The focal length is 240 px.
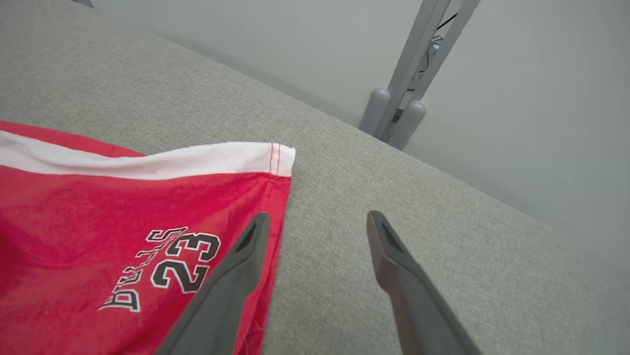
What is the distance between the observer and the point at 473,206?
0.765ft

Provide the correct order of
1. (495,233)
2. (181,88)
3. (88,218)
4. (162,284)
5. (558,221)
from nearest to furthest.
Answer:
(162,284), (88,218), (495,233), (181,88), (558,221)

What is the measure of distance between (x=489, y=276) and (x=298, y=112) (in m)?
0.238

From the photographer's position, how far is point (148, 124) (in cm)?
23.2

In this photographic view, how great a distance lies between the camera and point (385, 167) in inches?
9.58

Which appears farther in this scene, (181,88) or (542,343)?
(181,88)

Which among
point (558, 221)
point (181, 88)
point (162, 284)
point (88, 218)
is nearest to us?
point (162, 284)

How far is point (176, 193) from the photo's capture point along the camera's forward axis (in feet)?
0.617

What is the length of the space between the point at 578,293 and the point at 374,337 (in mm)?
191

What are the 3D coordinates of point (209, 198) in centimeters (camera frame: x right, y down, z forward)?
(-8.3, 0.1, 19.1)

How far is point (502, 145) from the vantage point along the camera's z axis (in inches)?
15.68

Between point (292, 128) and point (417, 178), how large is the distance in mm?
137

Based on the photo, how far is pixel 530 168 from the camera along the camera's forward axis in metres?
0.410

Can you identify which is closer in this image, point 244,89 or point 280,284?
point 280,284

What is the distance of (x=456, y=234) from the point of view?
212 millimetres

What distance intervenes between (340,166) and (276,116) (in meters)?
0.092

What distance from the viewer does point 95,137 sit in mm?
217

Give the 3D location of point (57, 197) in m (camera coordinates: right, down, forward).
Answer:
(-0.184, 0.000, 0.166)

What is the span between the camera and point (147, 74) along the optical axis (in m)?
0.274

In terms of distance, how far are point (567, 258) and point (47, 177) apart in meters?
0.445

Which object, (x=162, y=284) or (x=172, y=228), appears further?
(x=172, y=228)

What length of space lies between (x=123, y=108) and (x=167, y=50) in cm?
11.8

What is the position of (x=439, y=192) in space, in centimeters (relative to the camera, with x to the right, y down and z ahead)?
(12.1, -0.5, 23.7)
